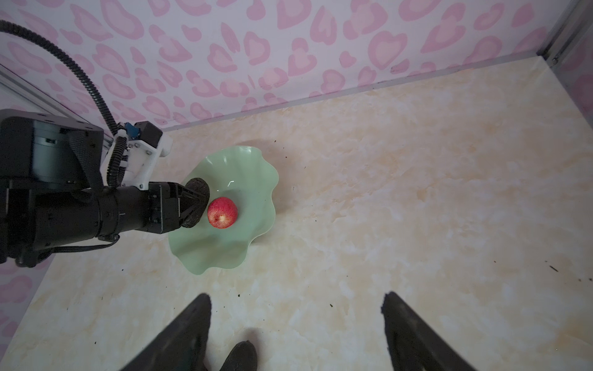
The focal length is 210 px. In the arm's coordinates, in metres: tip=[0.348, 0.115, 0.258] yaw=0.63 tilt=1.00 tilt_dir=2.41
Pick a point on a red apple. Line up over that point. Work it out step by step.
Red apple: pixel (223, 211)
Going straight down, the gripper lands at: (345, 306)
Offset right in the image: about -0.193 m
Offset up in the image: about 0.141 m
Image right, in the arm's axes = (cos(yaw), sin(yaw)) = (cos(0.63), sin(0.63)) = (0.808, 0.589)
Image up, in the arm's axes = (-sin(yaw), cos(yaw)) = (-0.589, 0.808)
Move = offset right * image right + offset up * image up = -0.193 * (0.808, 0.589) + 0.141 * (-0.589, 0.808) = (-0.239, 0.000) m
Goal = tip + move = (0.348, 0.115) + (-0.239, 0.000) = (0.109, 0.115) m
Distance to move = sqrt((-0.239)^2 + 0.000^2) = 0.239 m
Lined up to begin with (within 0.02 m)? 0.239 >= 0.02, so no
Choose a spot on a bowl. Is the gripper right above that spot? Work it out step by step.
Bowl: pixel (239, 175)
Going straight down, the gripper lands at: (345, 306)
Offset right in the image: about -0.186 m
Offset up in the image: about 0.226 m
Image right, in the arm's axes = (cos(yaw), sin(yaw)) = (cos(0.63), sin(0.63)) = (0.808, 0.589)
Image up, in the arm's axes = (-sin(yaw), cos(yaw)) = (-0.589, 0.808)
Move = offset right * image right + offset up * image up = -0.186 * (0.808, 0.589) + 0.226 * (-0.589, 0.808) = (-0.283, 0.073) m
Goal = tip + move = (0.348, 0.115) + (-0.283, 0.073) = (0.065, 0.188) m
Distance to move = sqrt((-0.283)^2 + 0.073^2) = 0.292 m
Lined up (within 0.02 m)? 0.292 >= 0.02, so no
